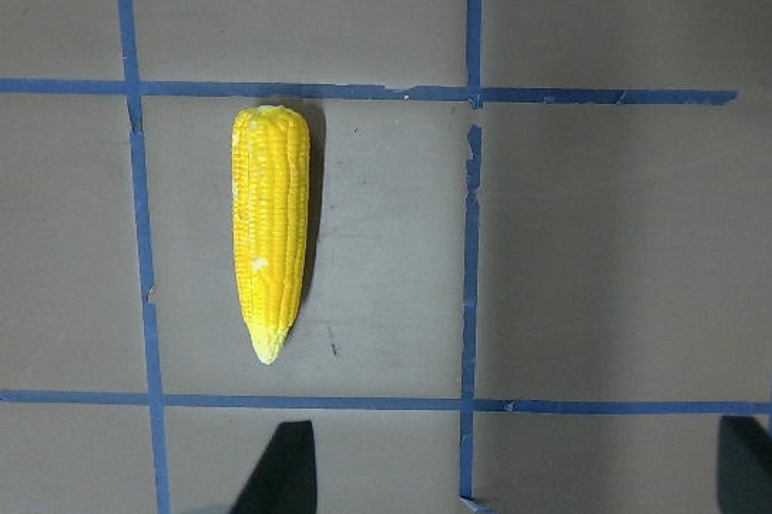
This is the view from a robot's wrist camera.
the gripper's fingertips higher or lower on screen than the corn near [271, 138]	lower
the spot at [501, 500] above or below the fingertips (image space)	below
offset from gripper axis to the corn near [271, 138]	13.5 centimeters left, then 6.5 centimeters up
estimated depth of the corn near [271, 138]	42.3 centimeters
